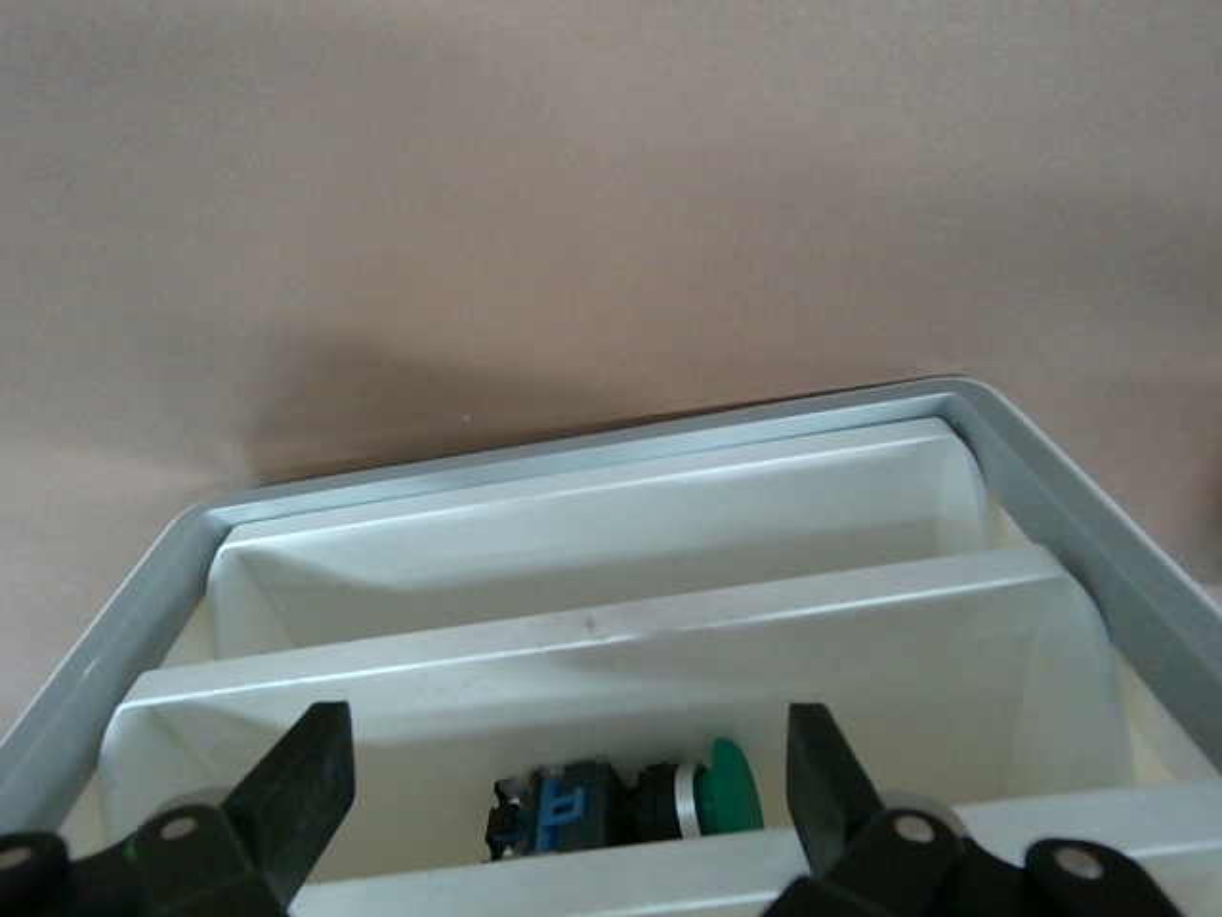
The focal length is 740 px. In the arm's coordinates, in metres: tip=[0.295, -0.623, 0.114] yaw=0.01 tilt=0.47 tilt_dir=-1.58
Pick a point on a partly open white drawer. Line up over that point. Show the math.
Partly open white drawer: at (611, 650)
Going straight down, the gripper lands at: (570, 746)
Error right in the image ≈ 0.009 m
Error up in the image ≈ -0.001 m
Image right, in the arm's axes = (cos(yaw), sin(yaw)) = (cos(0.01), sin(0.01)) = (1.000, 0.010)
Image up, in the arm's axes = (-sin(yaw), cos(yaw)) = (-0.010, 1.000)
Move = error right × image right + error up × image up = 0.009 × (1.000, 0.010) + (-0.001) × (-0.010, 1.000) = (0.009, -0.001) m
New position = tip + move = (0.295, -0.623) + (0.009, -0.001) = (0.304, -0.624) m
Distance to move = √(0.009² + (-0.001)²) = 0.009 m
Lined up before moving (within 0.02 m)? 0.009 < 0.02, so yes
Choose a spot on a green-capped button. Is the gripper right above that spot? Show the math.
Green-capped button: at (631, 799)
Going straight down, the gripper lands at: (570, 746)
Error right in the image ≈ 0.012 m
Error up in the image ≈ -0.057 m
Image right, in the arm's axes = (cos(yaw), sin(yaw)) = (cos(0.01), sin(0.01)) = (1.000, 0.010)
Image up, in the arm's axes = (-sin(yaw), cos(yaw)) = (-0.010, 1.000)
Move = error right × image right + error up × image up = 0.012 × (1.000, 0.010) + (-0.057) × (-0.010, 1.000) = (0.013, -0.057) m
New position = tip + move = (0.295, -0.623) + (0.013, -0.057) = (0.308, -0.680) m
Distance to move = √(0.013² + (-0.057)²) = 0.058 m
Lined up (within 0.02 m)? 0.058 ≥ 0.02, so no
